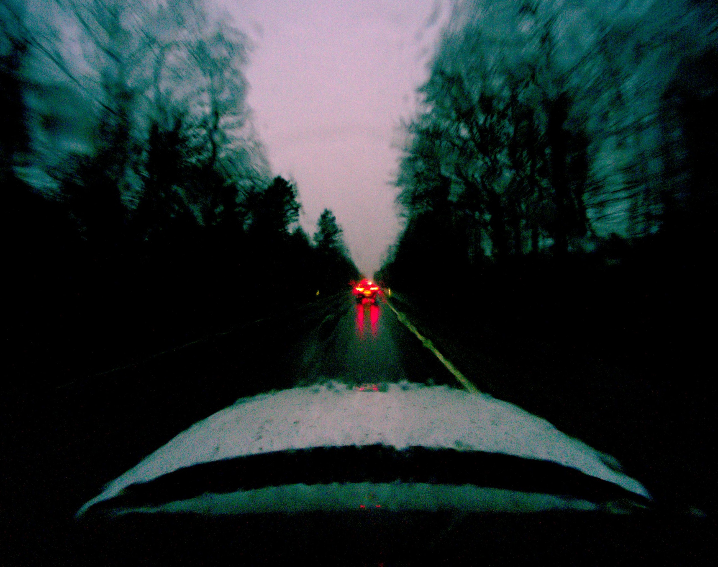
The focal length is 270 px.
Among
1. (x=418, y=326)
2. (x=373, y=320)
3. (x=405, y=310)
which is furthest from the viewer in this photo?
(x=373, y=320)

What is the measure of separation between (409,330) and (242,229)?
21109 mm

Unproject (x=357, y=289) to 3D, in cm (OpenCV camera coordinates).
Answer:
(-50, 60, 2175)

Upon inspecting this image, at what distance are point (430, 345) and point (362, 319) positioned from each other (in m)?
15.2

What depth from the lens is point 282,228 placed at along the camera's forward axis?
82.1 feet

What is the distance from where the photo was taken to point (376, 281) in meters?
21.6

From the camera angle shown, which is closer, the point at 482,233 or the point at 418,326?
the point at 418,326

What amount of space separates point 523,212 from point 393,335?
538 inches

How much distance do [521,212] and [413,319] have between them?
10796 mm

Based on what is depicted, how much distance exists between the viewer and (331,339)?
7380 mm

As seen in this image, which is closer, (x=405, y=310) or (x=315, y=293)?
(x=405, y=310)

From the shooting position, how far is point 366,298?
21.8 m

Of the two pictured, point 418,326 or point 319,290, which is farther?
point 319,290

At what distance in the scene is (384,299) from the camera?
854 inches

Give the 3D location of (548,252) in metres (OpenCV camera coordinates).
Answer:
(11.21, -1.80, 16.33)

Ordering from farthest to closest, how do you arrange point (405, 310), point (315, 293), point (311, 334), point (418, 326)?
point (315, 293) > point (405, 310) > point (418, 326) > point (311, 334)

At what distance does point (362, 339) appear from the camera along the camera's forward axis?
23.9ft

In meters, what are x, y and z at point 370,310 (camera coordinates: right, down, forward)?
(0.55, 2.29, 21.69)

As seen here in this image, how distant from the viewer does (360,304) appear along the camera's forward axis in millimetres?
21710

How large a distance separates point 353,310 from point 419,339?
46.9 feet

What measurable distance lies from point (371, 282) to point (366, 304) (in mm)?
1770

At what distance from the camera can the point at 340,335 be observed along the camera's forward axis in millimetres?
7957

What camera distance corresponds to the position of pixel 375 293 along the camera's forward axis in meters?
21.7
